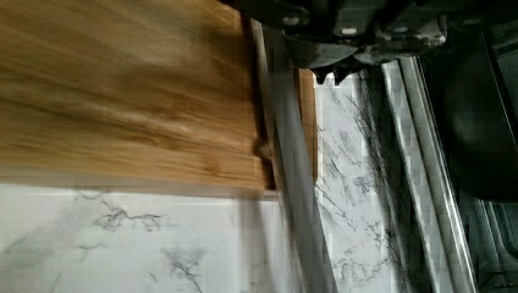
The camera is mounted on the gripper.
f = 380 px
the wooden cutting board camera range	113 millimeters
